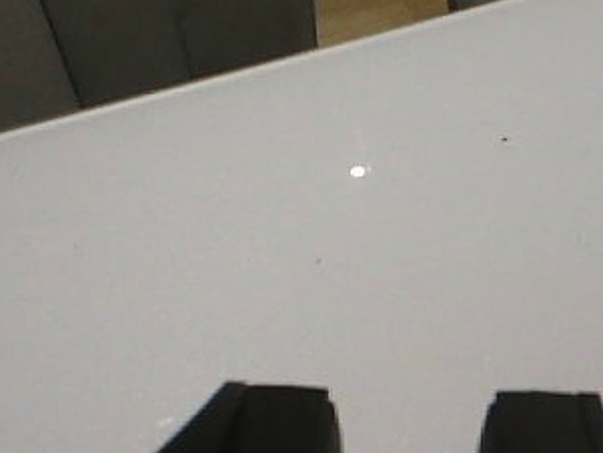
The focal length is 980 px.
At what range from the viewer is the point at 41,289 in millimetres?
655

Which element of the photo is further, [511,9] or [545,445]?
[511,9]

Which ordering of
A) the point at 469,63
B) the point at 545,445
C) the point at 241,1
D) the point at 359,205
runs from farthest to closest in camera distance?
the point at 241,1 → the point at 469,63 → the point at 359,205 → the point at 545,445

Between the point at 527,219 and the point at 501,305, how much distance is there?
0.255 feet

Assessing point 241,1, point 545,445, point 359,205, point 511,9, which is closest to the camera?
point 545,445

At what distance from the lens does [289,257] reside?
2.075 feet

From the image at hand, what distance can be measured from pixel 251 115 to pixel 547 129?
0.228 m

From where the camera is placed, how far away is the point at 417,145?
69.6 centimetres

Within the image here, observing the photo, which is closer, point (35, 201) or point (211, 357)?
point (211, 357)

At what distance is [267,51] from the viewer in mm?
995

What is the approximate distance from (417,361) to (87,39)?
0.624 m

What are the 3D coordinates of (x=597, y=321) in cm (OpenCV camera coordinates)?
(16.6, 5.4, 53.9)

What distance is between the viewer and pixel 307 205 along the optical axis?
66.7 centimetres

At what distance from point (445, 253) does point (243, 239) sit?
0.136m

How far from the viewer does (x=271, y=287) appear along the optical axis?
2.011 feet

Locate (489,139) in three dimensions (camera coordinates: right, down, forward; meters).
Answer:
(0.133, -0.062, 0.687)

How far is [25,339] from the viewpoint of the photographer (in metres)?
0.621

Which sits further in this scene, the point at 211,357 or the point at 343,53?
the point at 343,53

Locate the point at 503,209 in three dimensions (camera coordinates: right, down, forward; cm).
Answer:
(13.1, -1.1, 62.7)

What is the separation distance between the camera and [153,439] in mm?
540

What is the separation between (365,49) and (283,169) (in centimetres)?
16.0

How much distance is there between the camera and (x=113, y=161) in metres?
0.751

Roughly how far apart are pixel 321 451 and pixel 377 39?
74.0 centimetres
